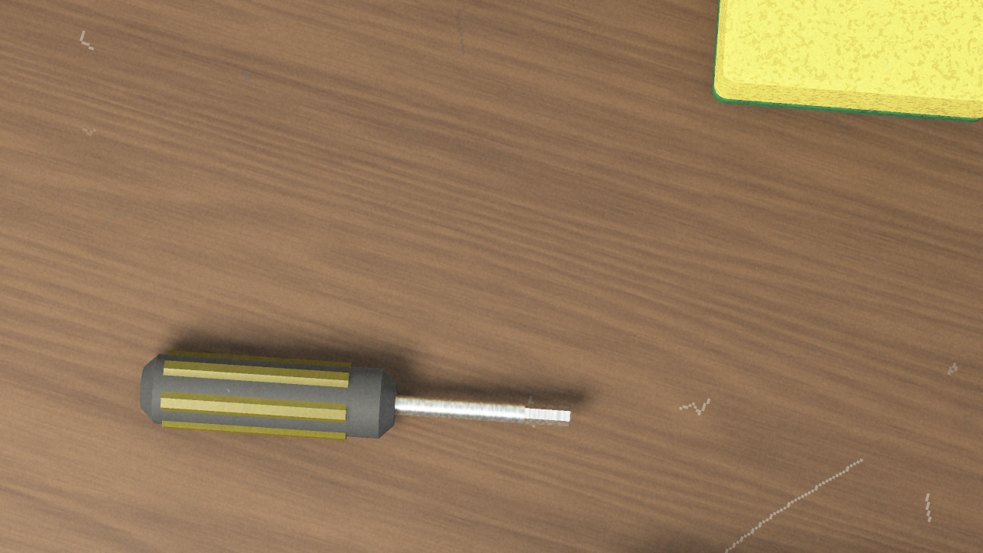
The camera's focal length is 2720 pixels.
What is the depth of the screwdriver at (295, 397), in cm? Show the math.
Actual size ≈ 9.2 cm
Endpoints: (141, 387), (570, 416)
Size in pixels = √((570 − 141)² + (416 − 387)²) = 430 px
Depth = focal length × actual size ÷ size in pixels = 2720 × 9.2 ÷ 430 = 58.2 cm
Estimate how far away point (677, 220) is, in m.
0.59
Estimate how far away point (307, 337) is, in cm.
59.3
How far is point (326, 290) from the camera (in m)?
0.59
